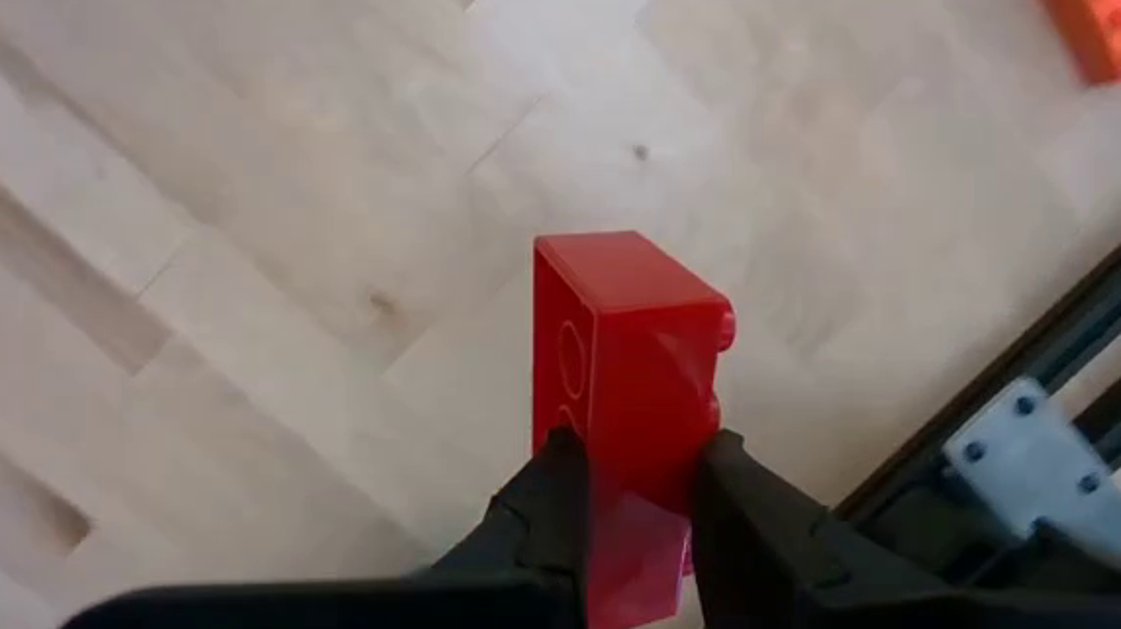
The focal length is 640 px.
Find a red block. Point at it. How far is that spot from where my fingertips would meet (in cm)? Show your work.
Where the fingertips would meet: at (651, 452), depth ≈ 10.9 cm
Red block: at (633, 322), depth ≈ 8.9 cm
Ahead = object depth - fingertip depth = 8.9 - 10.9 = -2.0 cm
Right of the fingertips ≈ -0.4 cm
Down from the fingertips ≈ -2.2 cm
Total distance = √(ahead² + right² + down²) = √((-2.0)² + (-0.4)² + (-2.2)²) = 3.0 cm
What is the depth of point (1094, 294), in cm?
28.6
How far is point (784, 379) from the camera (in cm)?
29.7
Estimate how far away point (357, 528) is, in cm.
29.6
